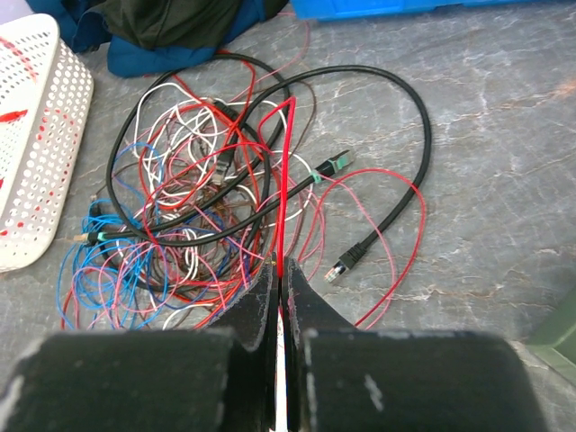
Prompt: Of the black lead located at 413,94 and the point at 404,297, is the latter farther from the camera?
Response: No

Prompt: Is the distance from the camera to the point at 547,384 greater than the distance to the point at 450,184?
Response: No

Prompt: Is the point at 473,299 in front of the point at 234,146, as seen from the camera?
Response: Yes

Prompt: How far from the camera would you say the point at 50,53 is? Roughly is fine. Tell me briefly.
Response: Depth: 42 centimeters.

Prompt: What's the camera depth reading for the point at 97,126? Roughly is fine. Tell me briefly.
Response: It's 48 centimeters away.

